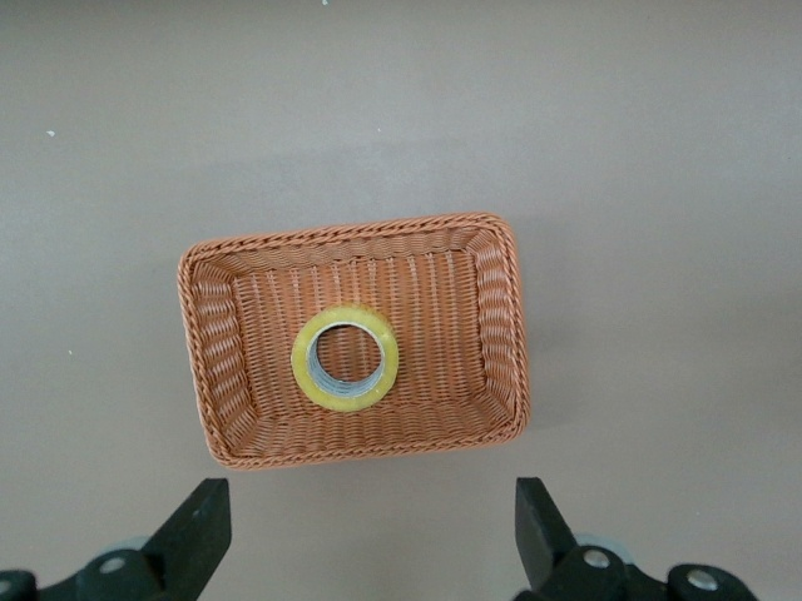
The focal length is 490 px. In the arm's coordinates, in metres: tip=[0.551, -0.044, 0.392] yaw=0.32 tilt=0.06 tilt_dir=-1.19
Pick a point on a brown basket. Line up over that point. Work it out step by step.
Brown basket: pixel (441, 276)
Where the gripper would land: (394, 309)
Gap right in the picture ≈ 0.053 m
Gap up in the picture ≈ 0.037 m
Picture right, in the arm's axes = (cos(yaw), sin(yaw)) = (cos(0.32), sin(0.32)) = (0.949, 0.315)
Picture up, in the arm's axes = (-sin(yaw), cos(yaw)) = (-0.315, 0.949)
Move = gap right × picture right + gap up × picture up = 0.053 × (0.949, 0.315) + 0.037 × (-0.315, 0.949) = (0.039, 0.052) m
Goal = tip + move = (0.551, -0.044) + (0.039, 0.052) = (0.590, 0.008) m
Length of the move = √(0.039² + 0.052²) = 0.065 m
Lined up already (within 0.02 m)? 0.065 ≥ 0.02, so no
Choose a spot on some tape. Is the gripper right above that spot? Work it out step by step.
Tape: pixel (338, 395)
Where the gripper would land: (394, 309)
Gap right in the picture ≈ -0.060 m
Gap up in the picture ≈ -0.083 m
Picture right, in the arm's axes = (cos(yaw), sin(yaw)) = (cos(0.32), sin(0.32)) = (0.949, 0.315)
Picture up, in the arm's axes = (-sin(yaw), cos(yaw)) = (-0.315, 0.949)
Move = gap right × picture right + gap up × picture up = -0.060 × (0.949, 0.315) + (-0.083) × (-0.315, 0.949) = (-0.031, -0.098) m
Goal = tip + move = (0.551, -0.044) + (-0.031, -0.098) = (0.520, -0.142) m
Length of the move = √((-0.031)² + (-0.098)²) = 0.103 m
Lined up (within 0.02 m)? 0.103 ≥ 0.02, so no
